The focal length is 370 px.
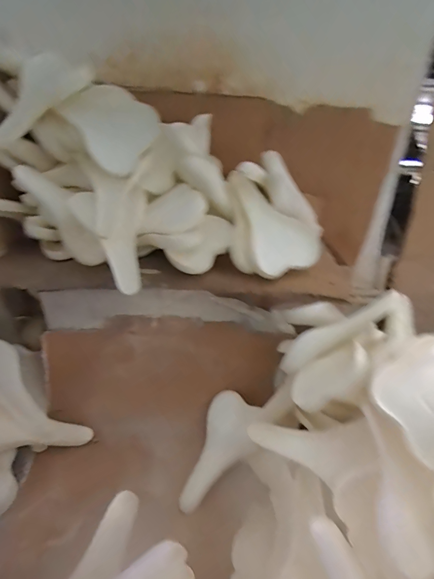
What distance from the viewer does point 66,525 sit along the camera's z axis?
0.733 meters

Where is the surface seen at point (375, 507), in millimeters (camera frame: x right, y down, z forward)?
(213, 293, 494)

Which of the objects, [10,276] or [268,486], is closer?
[268,486]

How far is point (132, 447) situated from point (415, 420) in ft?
2.021

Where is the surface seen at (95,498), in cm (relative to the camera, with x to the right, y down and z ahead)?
(-25.7, 44.1, 77.6)

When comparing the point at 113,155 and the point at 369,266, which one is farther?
the point at 369,266

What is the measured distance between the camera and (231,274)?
2.538 ft

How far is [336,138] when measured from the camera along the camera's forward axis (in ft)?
3.422

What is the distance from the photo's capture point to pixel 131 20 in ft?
2.638

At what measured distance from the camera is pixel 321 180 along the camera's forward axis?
3.648 feet

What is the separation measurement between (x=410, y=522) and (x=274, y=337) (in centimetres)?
46.7

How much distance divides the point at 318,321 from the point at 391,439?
26.9cm

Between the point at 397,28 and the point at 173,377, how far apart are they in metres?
1.025

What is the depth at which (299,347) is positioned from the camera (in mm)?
718

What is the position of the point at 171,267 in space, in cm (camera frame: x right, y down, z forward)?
(-9.7, -4.6, 79.0)

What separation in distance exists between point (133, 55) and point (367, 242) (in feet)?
2.859

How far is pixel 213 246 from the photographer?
0.780m

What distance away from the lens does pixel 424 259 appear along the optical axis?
3.959 ft

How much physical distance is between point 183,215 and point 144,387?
0.439m

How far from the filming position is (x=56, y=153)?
0.899 m

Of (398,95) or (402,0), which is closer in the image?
(402,0)

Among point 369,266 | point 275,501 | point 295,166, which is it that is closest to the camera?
point 275,501

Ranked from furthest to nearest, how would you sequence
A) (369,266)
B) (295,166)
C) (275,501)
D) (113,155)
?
(369,266) > (295,166) > (113,155) > (275,501)
